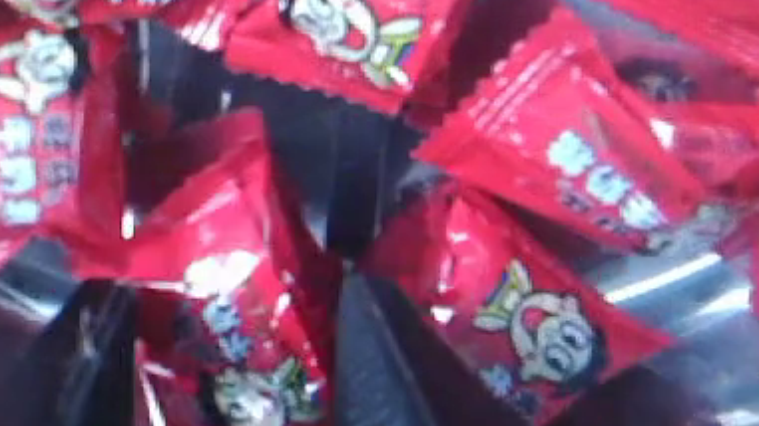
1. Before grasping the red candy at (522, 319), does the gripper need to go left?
no
